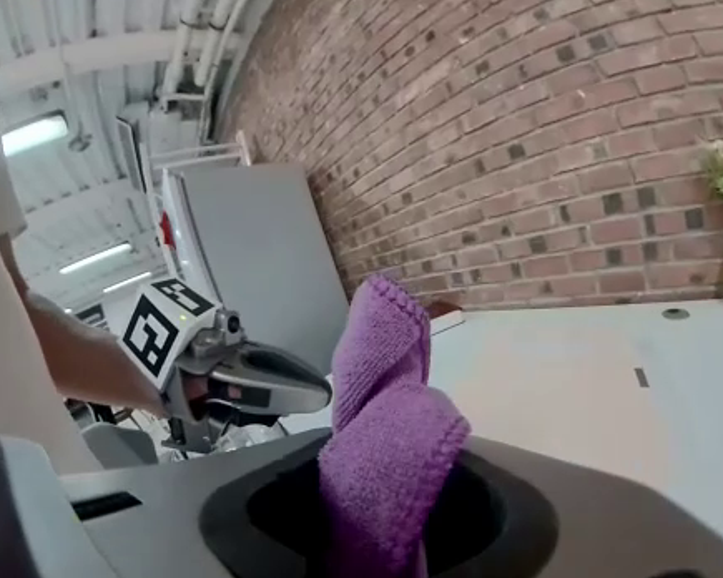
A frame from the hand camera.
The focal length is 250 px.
**Question:** Need depth of the spot at pixel <444, 145> from the camera. [meters] Just the number.
**Answer:** 0.662

**Question:** distance between the spot at pixel <185, 125> and the spot at pixel <456, 283>? [meters] Just the number.
**Answer:** 2.581

**Question:** How far off is the cloth from whoever took this picture? [meters] Just the number. Write "unknown" for anything that's not in the picture.
**Answer:** 0.063

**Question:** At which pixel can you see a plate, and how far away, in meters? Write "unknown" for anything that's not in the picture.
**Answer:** unknown

